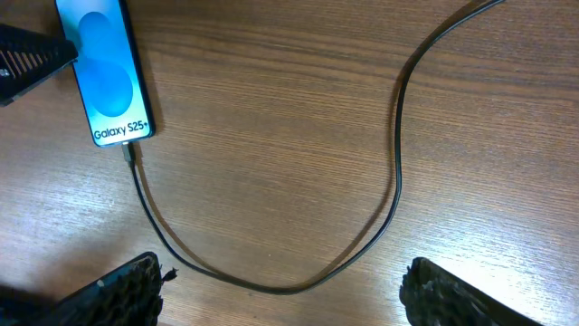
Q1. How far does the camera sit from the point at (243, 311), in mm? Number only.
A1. 319

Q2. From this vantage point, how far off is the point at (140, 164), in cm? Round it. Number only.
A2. 32

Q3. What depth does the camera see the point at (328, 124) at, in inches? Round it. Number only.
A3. 11

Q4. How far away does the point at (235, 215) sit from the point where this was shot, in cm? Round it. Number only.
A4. 30

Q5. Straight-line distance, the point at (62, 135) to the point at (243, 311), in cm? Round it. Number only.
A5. 29

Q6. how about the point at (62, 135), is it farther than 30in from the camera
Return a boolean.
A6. false

